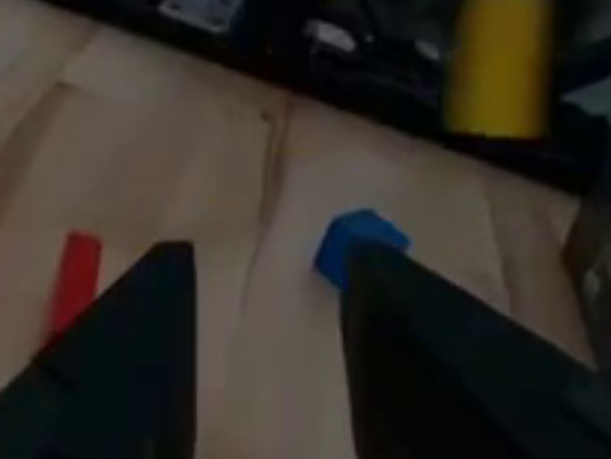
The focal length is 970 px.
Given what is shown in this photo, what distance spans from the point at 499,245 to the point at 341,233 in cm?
15.2

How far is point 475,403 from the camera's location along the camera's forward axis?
0.238ft

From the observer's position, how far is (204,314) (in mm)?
424

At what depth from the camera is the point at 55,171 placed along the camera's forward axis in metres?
0.47

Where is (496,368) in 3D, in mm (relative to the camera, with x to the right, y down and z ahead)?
(14, 10, 78)

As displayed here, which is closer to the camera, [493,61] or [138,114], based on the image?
[493,61]

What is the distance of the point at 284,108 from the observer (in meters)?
0.65

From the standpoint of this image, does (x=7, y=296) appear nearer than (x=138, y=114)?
Yes

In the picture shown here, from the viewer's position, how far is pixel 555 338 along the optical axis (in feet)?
1.72

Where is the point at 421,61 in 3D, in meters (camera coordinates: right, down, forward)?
(0.090, -0.134, 0.771)

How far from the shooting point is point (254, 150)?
22.78 inches

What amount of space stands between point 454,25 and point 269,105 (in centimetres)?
19.7

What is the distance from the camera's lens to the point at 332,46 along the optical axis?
73.1 centimetres

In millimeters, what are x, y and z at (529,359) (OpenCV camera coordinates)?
(17, 10, 80)

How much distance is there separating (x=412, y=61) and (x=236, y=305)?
379mm

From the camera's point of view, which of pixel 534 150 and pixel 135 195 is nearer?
pixel 135 195

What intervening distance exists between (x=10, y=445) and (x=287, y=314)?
387 mm

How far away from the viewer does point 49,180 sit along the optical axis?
467 mm

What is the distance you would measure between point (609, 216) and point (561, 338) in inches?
3.51

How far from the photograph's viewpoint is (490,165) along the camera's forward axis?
69.8 centimetres

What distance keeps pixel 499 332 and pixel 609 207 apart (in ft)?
1.71

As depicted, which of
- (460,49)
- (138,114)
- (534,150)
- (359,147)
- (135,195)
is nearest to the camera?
(460,49)

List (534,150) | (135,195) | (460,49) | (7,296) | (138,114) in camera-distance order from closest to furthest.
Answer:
1. (7,296)
2. (460,49)
3. (135,195)
4. (138,114)
5. (534,150)
